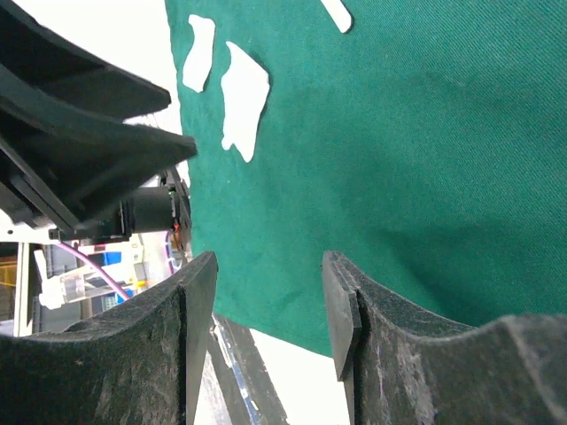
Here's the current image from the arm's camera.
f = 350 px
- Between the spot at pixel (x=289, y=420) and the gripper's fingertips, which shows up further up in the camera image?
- The gripper's fingertips
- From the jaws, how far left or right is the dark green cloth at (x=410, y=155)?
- Right by 6.2cm
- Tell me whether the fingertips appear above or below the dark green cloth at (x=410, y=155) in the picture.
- Below
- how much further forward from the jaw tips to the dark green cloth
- 3.4cm
